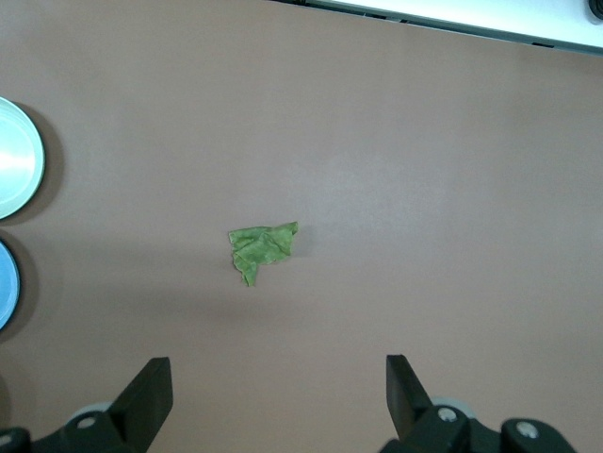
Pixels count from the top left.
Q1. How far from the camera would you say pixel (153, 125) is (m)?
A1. 0.578 meters

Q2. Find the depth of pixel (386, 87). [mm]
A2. 590 millimeters

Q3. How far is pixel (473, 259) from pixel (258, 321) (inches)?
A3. 14.4 inches

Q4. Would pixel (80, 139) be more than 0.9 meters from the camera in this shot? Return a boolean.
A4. false

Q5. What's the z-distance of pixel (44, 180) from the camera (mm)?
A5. 573 millimeters

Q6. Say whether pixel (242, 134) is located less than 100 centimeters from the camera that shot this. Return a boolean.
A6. true

